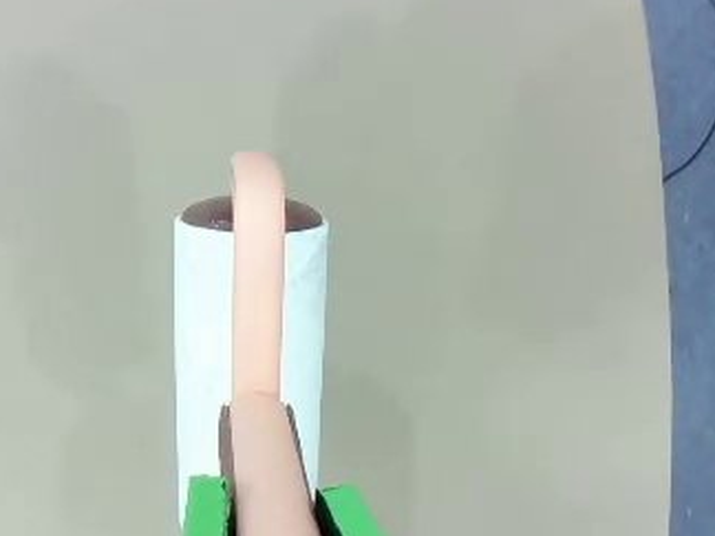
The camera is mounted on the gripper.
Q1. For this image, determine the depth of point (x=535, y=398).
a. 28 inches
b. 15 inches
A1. b

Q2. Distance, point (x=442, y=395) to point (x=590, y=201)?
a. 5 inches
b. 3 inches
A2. a

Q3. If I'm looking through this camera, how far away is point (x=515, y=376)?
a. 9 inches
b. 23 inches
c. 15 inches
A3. c

